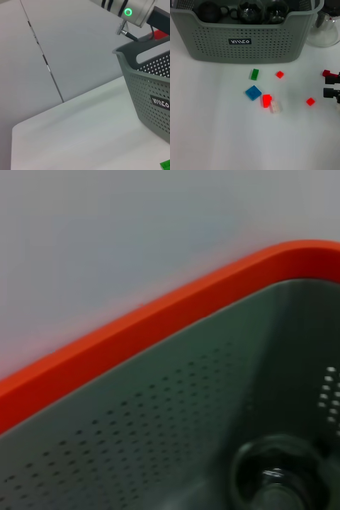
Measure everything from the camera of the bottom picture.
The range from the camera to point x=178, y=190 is 20.1 centimetres.
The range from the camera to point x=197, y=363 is 27.9 centimetres.
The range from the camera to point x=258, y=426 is 36.9 centimetres.
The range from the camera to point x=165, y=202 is 20.1 centimetres.
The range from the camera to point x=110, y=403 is 24.8 centimetres.
